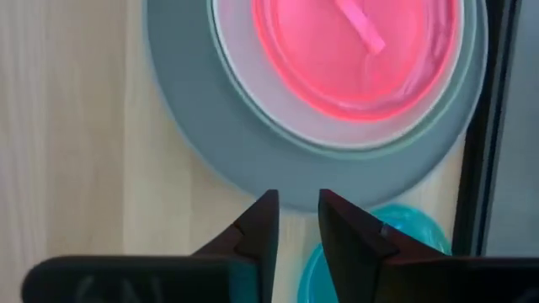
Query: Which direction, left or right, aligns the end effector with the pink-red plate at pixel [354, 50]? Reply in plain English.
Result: In the photo, the pink-red plate at pixel [354, 50] is found to the right of the gripper.
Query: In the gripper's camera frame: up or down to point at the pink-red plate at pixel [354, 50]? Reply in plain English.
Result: From the wrist cam's viewpoint, getting the tool on the pink-red plate at pixel [354, 50] means going up.
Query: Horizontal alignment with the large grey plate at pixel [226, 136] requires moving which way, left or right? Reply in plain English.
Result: The large grey plate at pixel [226, 136] lies to the gripper's left.
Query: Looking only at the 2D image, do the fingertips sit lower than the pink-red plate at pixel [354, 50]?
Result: Yes.
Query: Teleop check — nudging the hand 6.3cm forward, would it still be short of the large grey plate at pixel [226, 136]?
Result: yes
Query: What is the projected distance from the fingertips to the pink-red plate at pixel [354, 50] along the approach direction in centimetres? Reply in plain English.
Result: Along the tool axis, the pink-red plate at pixel [354, 50] sits beyond the tool tip by 11.7cm.
